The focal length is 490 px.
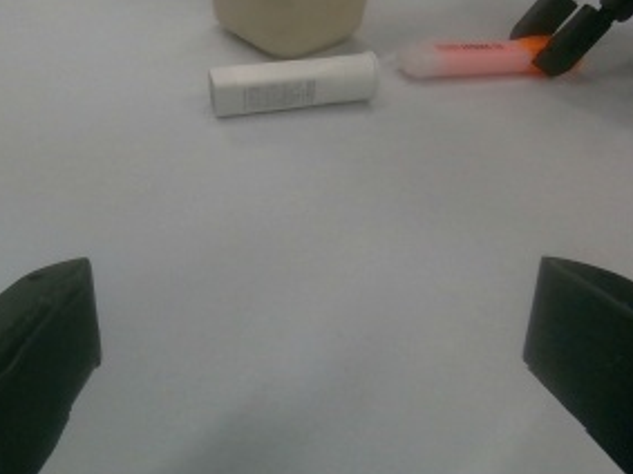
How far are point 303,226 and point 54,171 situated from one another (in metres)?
0.114

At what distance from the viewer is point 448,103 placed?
287mm

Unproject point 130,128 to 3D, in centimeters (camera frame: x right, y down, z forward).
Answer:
(-9.3, -5.4, 23.5)

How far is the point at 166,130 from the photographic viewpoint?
0.238m

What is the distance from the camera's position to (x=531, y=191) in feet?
0.783

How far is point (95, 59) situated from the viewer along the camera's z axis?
0.279 metres

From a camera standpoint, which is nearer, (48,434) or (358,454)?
(48,434)

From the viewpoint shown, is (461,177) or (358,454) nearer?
(358,454)

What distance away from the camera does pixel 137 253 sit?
7.11 inches

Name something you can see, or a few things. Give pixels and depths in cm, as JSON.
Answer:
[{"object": "white tube", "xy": [294, 83], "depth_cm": 25.0}, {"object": "beige cup", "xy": [291, 12], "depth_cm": 27.6}]

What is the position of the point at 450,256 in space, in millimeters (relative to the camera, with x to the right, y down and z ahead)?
(53, 8, 201)

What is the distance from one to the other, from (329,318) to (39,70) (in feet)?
0.737

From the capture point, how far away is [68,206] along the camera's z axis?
192 millimetres

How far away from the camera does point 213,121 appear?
0.247 meters

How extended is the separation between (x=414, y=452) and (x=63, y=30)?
0.317m

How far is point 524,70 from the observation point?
32.1 centimetres

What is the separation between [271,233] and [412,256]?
0.187ft

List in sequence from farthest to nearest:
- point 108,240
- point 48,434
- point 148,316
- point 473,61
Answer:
point 473,61 > point 108,240 > point 148,316 > point 48,434
